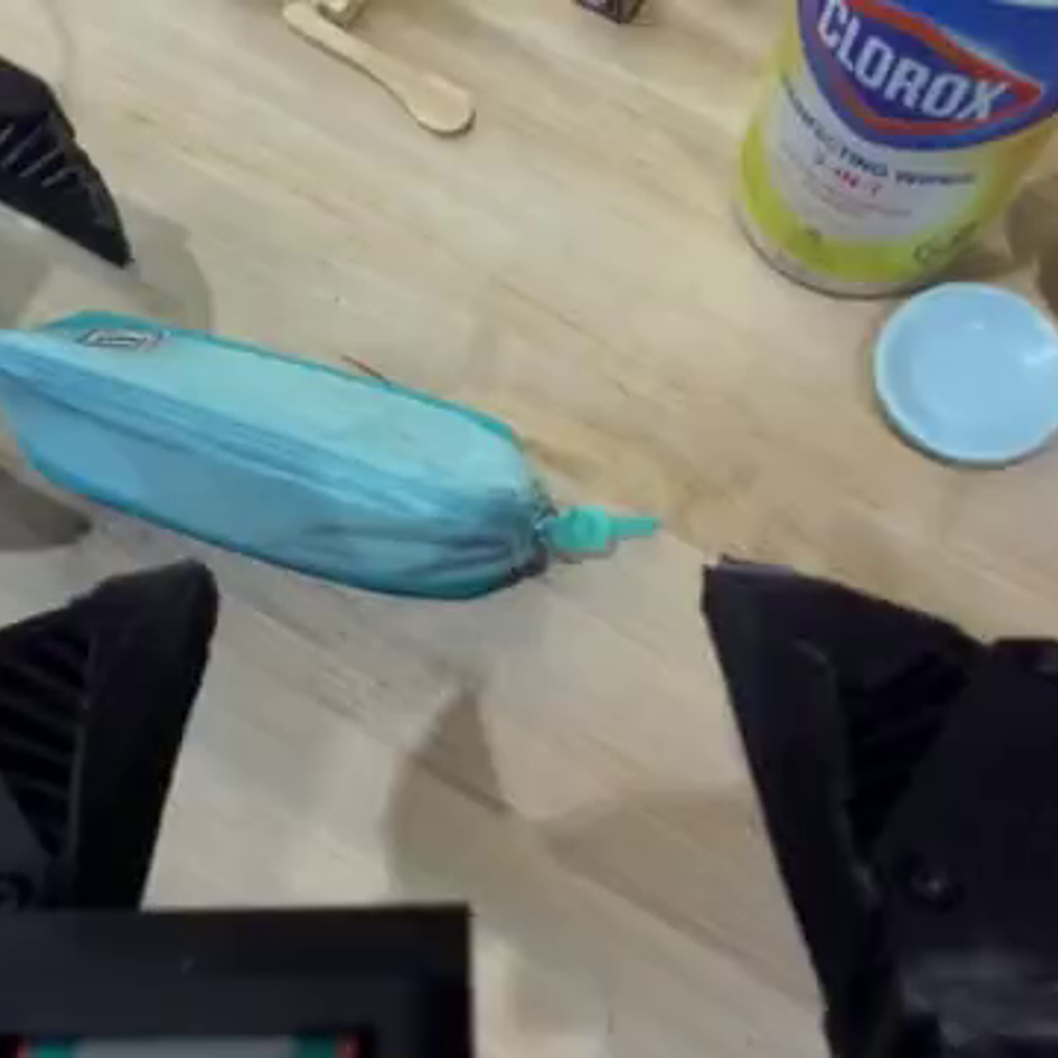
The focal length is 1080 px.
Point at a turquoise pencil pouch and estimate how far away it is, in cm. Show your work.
Pixel: (307, 465)
Edge pixels: (274, 561), (326, 368)
Apparent size = √((326 - 274)² + (561 - 368)²) = 200 px
Actual size ≈ 7.7 cm
Depth = focal length · actual size / apparent size = 1080 · 7.7 / 200 = 41.6 cm
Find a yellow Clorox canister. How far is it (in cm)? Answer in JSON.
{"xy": [921, 92], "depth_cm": 33.6}
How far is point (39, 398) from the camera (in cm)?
42.0
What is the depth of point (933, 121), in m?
0.35
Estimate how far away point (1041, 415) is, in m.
0.44
